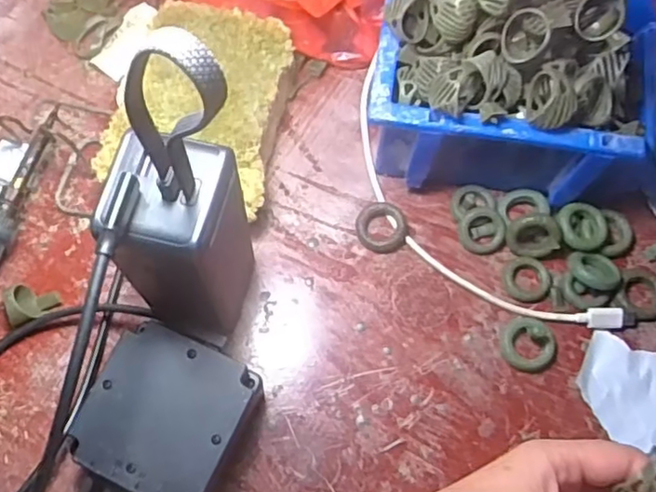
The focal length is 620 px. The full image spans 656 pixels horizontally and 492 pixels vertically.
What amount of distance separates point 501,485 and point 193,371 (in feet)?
0.508

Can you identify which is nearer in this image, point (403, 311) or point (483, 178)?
point (403, 311)

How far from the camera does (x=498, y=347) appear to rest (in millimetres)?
370

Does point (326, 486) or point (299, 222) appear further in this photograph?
point (299, 222)

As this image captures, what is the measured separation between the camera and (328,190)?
15.95 inches

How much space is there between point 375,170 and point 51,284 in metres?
0.217

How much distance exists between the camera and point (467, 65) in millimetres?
319

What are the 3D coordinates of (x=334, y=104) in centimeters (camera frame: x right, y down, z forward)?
(0.3, -9.5, 42.7)

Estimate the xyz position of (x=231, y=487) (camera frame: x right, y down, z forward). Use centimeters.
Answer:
(-5.4, 13.4, 33.1)

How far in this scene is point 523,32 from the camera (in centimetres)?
34.0

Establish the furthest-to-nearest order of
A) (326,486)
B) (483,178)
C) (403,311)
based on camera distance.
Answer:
1. (483,178)
2. (403,311)
3. (326,486)

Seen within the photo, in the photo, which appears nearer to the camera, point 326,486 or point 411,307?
point 326,486

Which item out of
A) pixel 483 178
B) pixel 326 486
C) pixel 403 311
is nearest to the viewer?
pixel 326 486

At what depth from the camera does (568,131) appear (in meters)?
0.332

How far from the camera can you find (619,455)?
296 mm

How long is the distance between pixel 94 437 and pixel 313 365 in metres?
0.128

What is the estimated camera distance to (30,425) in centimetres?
33.8

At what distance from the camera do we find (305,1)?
0.370 metres

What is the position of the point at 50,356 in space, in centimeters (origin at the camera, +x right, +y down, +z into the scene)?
(-16.5, 6.5, 35.2)

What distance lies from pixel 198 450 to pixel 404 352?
13.6 centimetres

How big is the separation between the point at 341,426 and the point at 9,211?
9.04 inches

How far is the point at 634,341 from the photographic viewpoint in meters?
0.381

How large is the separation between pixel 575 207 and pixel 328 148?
0.158 metres
